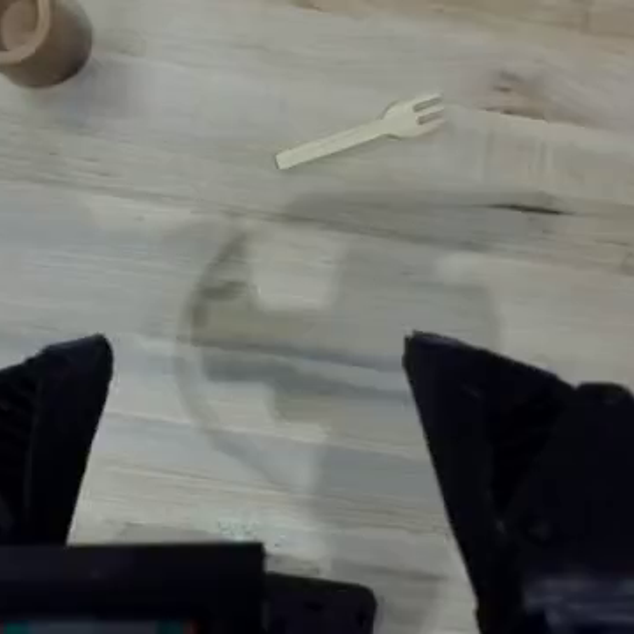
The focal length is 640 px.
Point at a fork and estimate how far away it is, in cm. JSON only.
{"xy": [361, 134], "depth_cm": 41.4}
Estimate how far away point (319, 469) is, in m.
0.443
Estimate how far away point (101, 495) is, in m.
0.448
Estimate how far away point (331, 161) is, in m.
0.419
